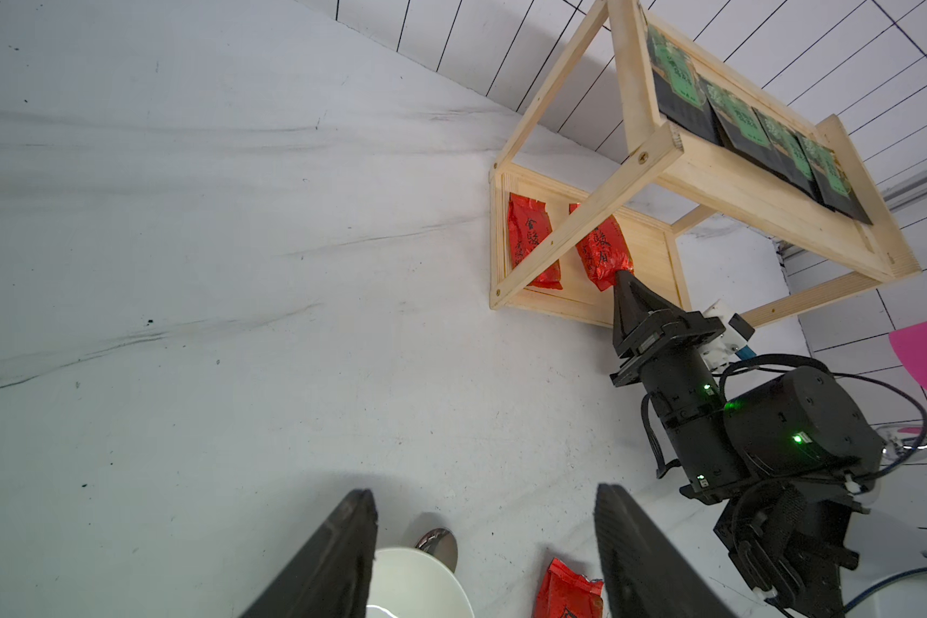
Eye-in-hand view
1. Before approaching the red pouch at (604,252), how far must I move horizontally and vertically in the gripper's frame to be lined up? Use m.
right by 0.143 metres / down by 0.054 metres
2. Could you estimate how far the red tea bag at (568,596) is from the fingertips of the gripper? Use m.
0.270 metres
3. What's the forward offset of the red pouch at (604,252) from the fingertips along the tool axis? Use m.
0.318 metres
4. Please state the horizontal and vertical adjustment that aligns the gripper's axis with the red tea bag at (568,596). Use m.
right by 0.074 metres / down by 0.242 metres
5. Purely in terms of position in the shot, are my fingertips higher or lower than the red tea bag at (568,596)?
higher
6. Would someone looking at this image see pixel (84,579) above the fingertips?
no
